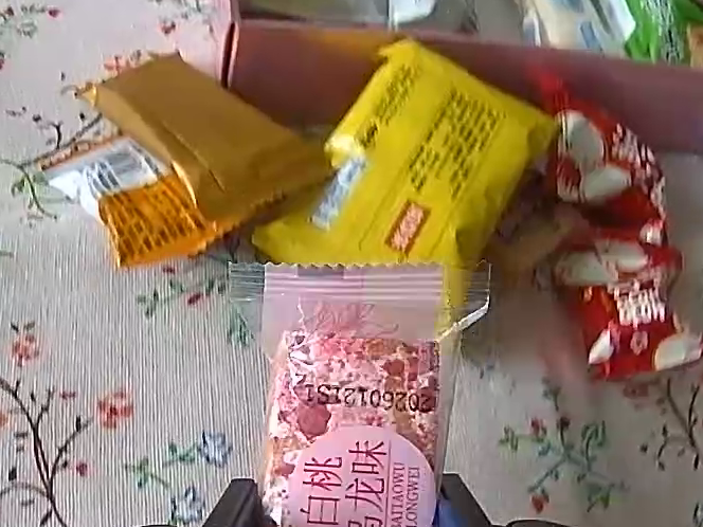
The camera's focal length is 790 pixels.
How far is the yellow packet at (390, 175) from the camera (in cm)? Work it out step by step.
Physical size ≈ 5.3 cm
Endpoints: (329, 138), (489, 235)
Size in pixels = √((489 − 329)² + (235 − 138)²) = 187 px
Depth = focal length × physical size ÷ size in pixels = 790 × 5.3 ÷ 187 = 22.4 cm
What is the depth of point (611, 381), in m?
0.245
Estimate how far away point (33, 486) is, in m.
0.191
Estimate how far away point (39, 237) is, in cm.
22.6
